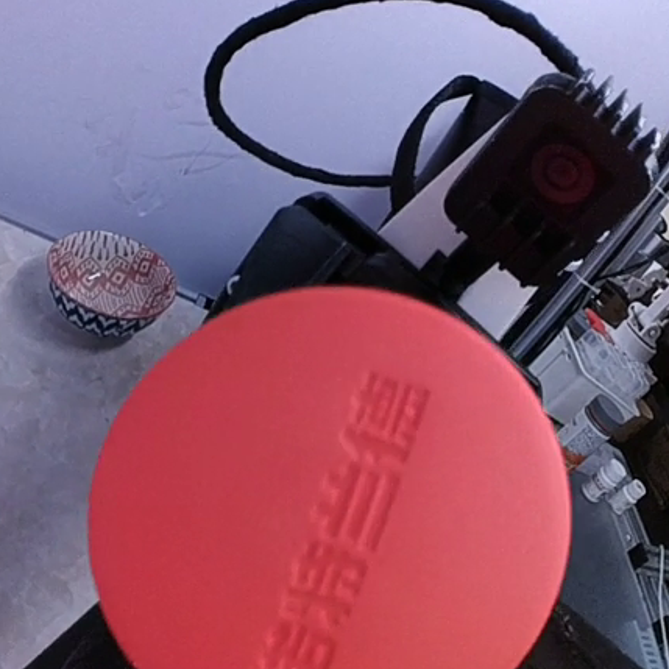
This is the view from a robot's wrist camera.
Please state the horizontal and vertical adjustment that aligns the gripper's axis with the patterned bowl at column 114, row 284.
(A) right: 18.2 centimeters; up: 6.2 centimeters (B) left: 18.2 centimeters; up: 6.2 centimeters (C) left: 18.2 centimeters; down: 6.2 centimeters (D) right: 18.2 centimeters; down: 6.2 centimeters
(C)
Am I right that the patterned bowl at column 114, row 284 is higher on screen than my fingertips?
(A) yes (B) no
(A)
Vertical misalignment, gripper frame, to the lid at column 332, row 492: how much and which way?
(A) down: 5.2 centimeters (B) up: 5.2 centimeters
(B)
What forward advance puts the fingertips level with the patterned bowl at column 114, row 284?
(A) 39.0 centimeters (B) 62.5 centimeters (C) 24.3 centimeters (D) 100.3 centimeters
(A)
